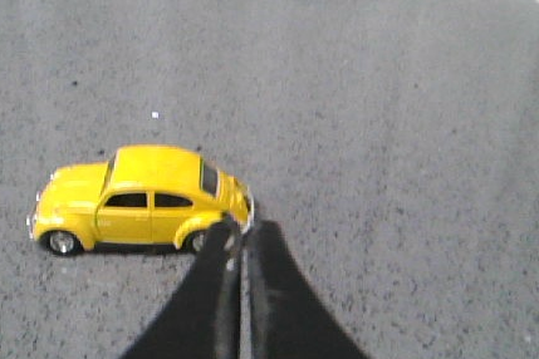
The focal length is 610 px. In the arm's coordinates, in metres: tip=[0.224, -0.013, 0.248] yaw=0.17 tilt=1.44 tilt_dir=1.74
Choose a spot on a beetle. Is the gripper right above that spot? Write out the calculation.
Beetle: pixel (138, 200)
Spot straight below the gripper: below the picture
Error right in the picture ≈ -0.049 m
Error up in the picture ≈ 0.147 m
Picture right, in the arm's axes = (cos(yaw), sin(yaw)) = (cos(0.17), sin(0.17)) = (0.986, 0.169)
Picture up, in the arm's axes = (-sin(yaw), cos(yaw)) = (-0.169, 0.986)
Move = error right × picture right + error up × picture up = -0.049 × (0.986, 0.169) + 0.147 × (-0.169, 0.986) = (-0.073, 0.137) m
New position = tip + move = (0.224, -0.013) + (-0.073, 0.137) = (0.151, 0.124) m
Distance to move = √((-0.073)² + 0.137²) = 0.155 m
Lined up (within 0.02 m)? 0.155 ≥ 0.02, so no
